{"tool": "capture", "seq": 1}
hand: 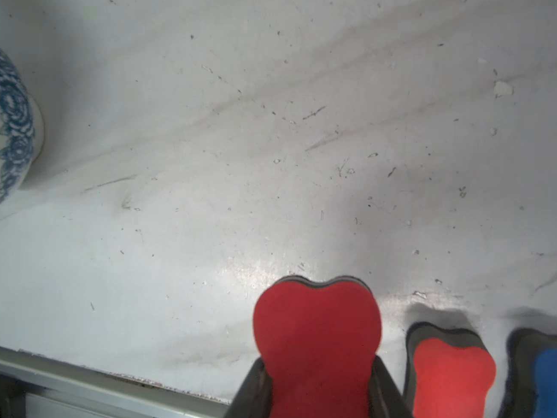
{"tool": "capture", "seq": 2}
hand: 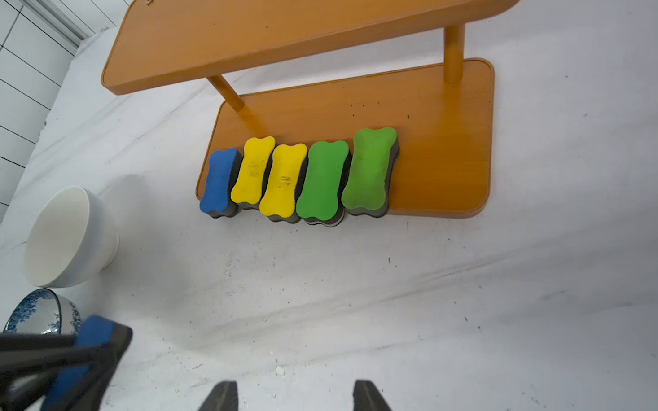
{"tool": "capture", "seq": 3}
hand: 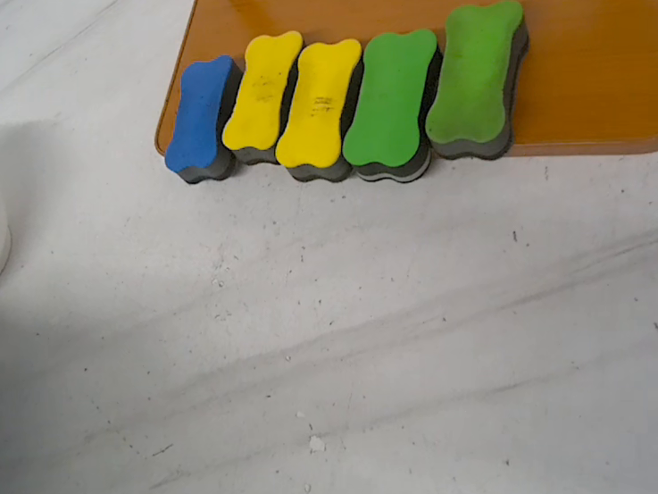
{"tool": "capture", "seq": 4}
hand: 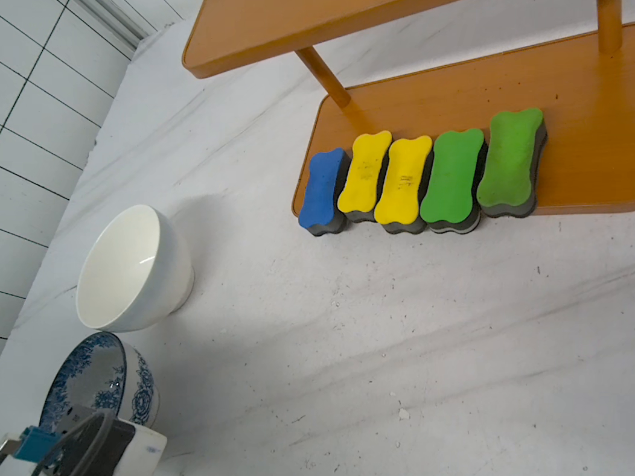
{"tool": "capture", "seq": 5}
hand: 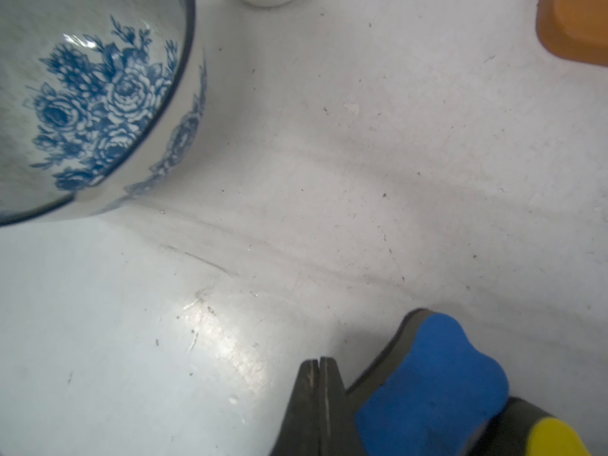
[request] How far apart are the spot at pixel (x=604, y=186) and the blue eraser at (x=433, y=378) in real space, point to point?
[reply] Somewhere around 12.2cm.
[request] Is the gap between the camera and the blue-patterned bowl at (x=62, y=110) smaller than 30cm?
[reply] yes
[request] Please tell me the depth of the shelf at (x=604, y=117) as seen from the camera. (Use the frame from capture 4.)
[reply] Estimated at 24.9cm.
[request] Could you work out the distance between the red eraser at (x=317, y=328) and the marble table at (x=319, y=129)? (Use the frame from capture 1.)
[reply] Best guess: 10.0cm.
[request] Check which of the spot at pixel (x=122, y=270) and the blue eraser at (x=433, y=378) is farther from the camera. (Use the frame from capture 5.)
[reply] I think the spot at pixel (x=122, y=270).
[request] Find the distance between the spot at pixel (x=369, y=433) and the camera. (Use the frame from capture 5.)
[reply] Roughly 8.6cm.
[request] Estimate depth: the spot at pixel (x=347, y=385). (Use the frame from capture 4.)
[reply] Somewhere near 29.9cm.
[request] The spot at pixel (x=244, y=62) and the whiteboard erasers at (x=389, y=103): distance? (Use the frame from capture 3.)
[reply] Around 12.8cm, point to point.
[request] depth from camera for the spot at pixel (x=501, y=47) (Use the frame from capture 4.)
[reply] It's about 33.8cm away.
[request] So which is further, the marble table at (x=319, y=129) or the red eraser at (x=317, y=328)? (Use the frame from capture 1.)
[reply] I'd go with the marble table.
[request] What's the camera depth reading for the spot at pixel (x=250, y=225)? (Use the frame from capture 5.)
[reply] About 12.8cm.
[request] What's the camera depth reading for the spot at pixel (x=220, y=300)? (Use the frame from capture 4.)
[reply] The camera is 42.4cm from the spot at pixel (x=220, y=300).
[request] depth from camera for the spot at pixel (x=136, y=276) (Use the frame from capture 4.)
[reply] I'd say 47.6cm.
